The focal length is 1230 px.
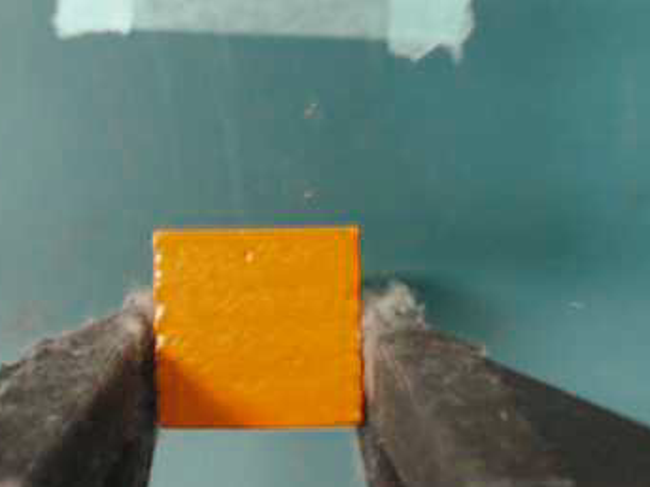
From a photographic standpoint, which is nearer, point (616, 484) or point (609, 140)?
point (616, 484)

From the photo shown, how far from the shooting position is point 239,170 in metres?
0.20

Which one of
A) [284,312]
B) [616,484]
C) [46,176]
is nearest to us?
[616,484]

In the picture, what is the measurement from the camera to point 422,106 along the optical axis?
0.20 metres

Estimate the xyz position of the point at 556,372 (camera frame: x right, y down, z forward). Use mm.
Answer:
(37, 21, 200)

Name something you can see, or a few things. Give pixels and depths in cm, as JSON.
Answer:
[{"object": "block", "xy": [257, 329], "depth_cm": 15.1}]

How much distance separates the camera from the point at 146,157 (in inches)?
7.64

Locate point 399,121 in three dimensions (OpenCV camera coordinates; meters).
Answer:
(0.012, -0.019, 0.198)

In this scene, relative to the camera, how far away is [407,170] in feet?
0.65

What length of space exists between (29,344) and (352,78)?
0.218ft

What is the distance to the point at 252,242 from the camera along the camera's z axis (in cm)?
15.3

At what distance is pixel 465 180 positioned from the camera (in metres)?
0.20

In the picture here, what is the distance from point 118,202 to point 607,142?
0.260ft

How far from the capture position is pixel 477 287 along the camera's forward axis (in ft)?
0.65

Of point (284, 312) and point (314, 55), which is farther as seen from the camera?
point (314, 55)

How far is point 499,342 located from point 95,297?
65mm

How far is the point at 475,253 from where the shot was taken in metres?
0.20

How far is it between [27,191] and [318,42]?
2.04 inches
